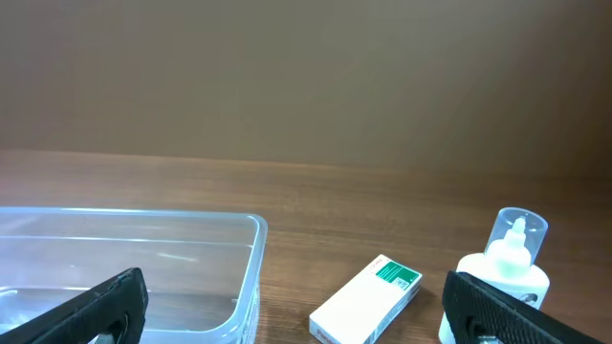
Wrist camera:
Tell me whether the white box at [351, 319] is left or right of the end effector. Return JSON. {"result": "right"}
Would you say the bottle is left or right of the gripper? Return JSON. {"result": "right"}
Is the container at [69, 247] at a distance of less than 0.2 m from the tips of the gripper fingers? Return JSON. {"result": false}
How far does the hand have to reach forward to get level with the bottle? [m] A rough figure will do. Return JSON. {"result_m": 0.10}
